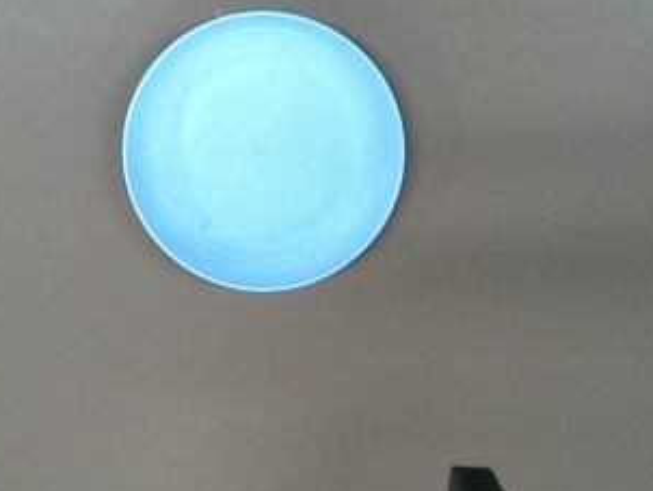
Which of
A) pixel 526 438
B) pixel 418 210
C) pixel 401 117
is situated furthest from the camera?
pixel 526 438

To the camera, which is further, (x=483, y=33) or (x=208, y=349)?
(x=208, y=349)

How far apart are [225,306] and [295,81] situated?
0.580 ft

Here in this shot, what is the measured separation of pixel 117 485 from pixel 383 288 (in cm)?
26.4

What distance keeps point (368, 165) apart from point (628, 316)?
0.757 feet

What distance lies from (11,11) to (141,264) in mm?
207

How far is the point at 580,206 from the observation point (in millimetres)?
632

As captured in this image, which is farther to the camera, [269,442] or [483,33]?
[269,442]

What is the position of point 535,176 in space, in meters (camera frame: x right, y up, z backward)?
(0.151, 0.051, -0.624)

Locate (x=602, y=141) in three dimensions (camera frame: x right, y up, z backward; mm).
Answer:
(198, 76, -621)

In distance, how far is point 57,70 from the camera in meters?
0.587

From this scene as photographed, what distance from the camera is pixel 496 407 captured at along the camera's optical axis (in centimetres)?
66.6

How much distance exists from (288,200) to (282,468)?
21.6 cm

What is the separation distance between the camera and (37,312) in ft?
2.064

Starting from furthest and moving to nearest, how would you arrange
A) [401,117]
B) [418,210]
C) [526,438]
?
[526,438], [418,210], [401,117]

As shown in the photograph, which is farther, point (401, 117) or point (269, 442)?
point (269, 442)

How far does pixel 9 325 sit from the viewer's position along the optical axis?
2.069 feet

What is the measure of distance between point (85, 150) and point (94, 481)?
266mm

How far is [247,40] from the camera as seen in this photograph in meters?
0.580

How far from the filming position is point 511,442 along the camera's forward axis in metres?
0.673

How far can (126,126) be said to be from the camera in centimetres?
57.6

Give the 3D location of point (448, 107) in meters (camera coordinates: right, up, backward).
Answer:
(0.087, 0.100, -0.609)

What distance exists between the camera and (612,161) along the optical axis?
625 millimetres
